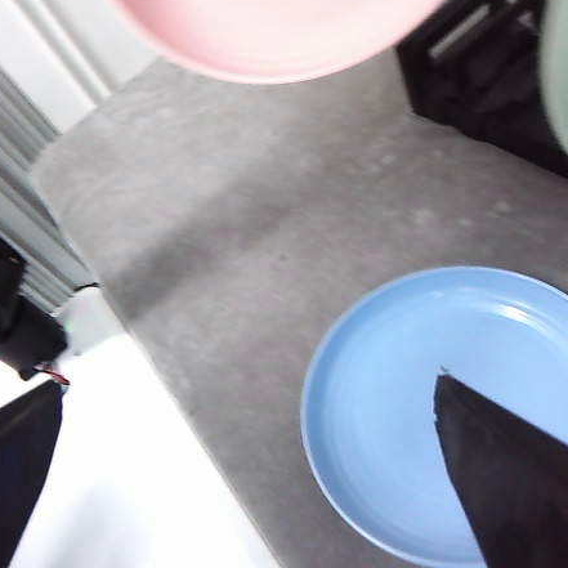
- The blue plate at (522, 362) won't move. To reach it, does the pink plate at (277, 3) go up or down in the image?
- Down.
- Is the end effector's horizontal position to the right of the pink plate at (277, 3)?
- No.
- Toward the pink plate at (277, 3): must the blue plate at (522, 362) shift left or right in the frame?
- Left.
